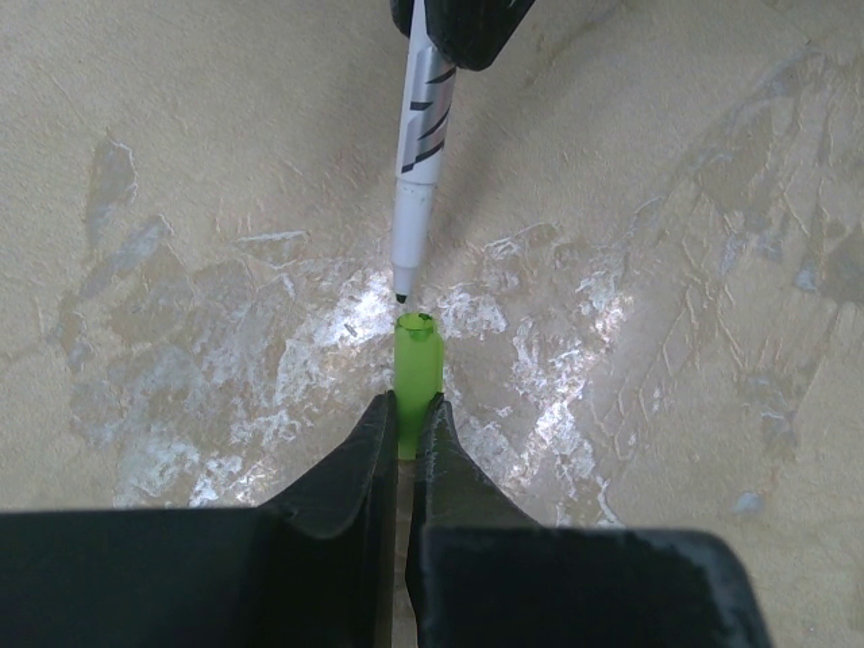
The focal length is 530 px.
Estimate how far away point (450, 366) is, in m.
0.161
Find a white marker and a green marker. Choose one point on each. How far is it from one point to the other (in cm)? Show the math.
White marker: pixel (429, 77), depth ≈ 10.3 cm
Green marker: pixel (419, 378), depth ≈ 13.6 cm
Offset in the image plane ≈ 6.2 cm
Depth offset = 13.6 - 10.3 = 3.3 cm
Total distance = √(offset in the image plane² + depth offset²) = √(6.2² + 3.3²) = 7.0 cm
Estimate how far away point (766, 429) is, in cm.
16.6
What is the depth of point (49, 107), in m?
0.162
